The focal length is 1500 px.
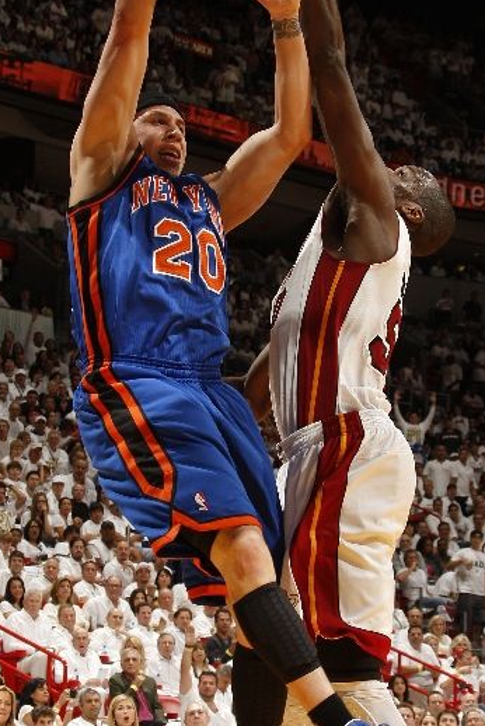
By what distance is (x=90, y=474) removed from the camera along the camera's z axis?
1634cm

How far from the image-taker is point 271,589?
3.90 meters

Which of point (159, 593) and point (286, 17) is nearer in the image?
point (286, 17)

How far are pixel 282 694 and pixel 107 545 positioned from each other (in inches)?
412

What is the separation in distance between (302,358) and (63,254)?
18595 mm

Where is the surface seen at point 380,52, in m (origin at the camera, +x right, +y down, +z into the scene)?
(2.92, -6.56, 31.57)

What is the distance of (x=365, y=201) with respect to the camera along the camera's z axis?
4395mm

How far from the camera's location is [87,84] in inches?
929

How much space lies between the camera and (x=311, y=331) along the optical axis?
455cm

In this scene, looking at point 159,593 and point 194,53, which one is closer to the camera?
point 159,593

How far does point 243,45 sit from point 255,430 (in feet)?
82.0

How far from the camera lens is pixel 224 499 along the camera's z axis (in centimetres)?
395

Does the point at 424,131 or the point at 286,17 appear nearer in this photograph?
the point at 286,17

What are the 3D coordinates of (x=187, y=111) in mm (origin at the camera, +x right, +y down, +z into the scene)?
(-925, -4204, 25065)

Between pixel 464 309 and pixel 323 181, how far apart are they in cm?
386

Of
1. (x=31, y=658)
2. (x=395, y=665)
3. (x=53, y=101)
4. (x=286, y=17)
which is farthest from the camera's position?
(x=53, y=101)

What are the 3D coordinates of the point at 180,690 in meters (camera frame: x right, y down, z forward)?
(-0.50, 2.66, 12.31)

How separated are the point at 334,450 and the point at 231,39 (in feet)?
81.6

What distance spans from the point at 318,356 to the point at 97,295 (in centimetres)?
73

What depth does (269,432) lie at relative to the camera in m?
19.4

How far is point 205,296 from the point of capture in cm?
431

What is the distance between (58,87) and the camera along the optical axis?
23.7 metres

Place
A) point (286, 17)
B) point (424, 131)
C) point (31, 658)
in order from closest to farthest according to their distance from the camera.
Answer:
point (286, 17), point (31, 658), point (424, 131)
